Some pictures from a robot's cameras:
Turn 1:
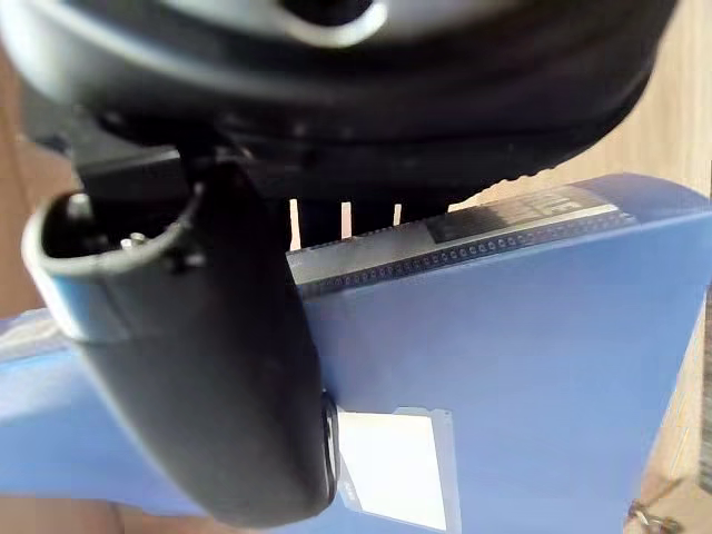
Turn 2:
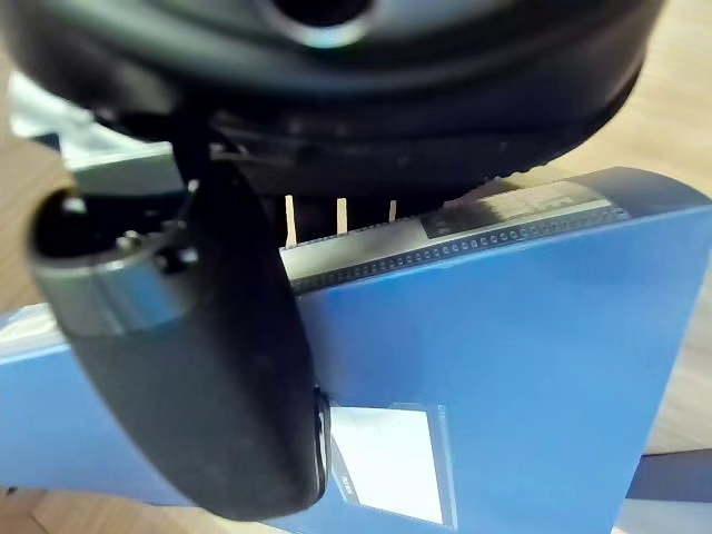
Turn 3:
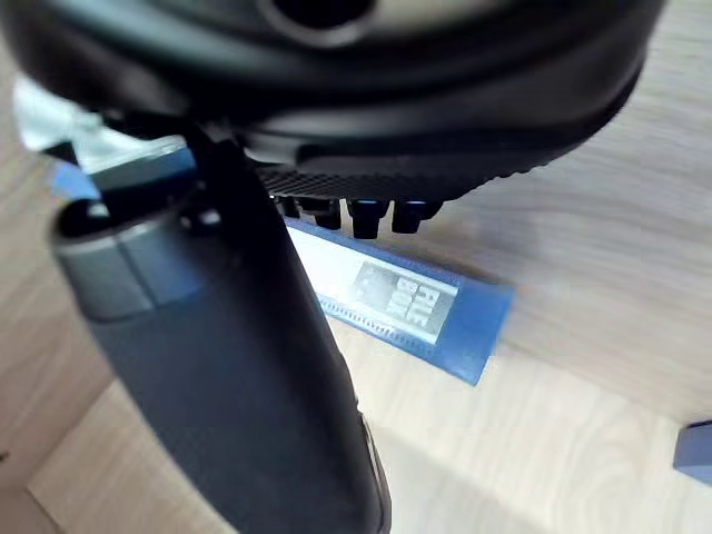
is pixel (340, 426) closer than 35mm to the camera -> No.
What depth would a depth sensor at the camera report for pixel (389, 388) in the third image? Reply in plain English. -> The depth is 301mm.
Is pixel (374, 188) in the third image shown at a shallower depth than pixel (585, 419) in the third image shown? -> Yes.
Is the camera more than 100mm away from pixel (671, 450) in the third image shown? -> Yes.
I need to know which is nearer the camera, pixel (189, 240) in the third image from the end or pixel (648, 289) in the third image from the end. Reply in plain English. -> Pixel (189, 240) in the third image from the end is closer.
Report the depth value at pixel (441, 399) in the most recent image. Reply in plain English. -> 290mm.
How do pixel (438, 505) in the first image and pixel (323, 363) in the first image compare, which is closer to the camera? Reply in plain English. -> Pixel (323, 363) in the first image is closest.
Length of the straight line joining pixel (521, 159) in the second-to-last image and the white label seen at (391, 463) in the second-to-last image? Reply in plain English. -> The distance is about 105mm.
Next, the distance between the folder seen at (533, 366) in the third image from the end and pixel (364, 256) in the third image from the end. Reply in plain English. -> That's roughly 53mm.
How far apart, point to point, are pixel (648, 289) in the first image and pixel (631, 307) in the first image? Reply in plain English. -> Roughly 5mm in a straight line.
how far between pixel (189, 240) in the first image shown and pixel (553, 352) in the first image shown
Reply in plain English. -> Around 86mm.
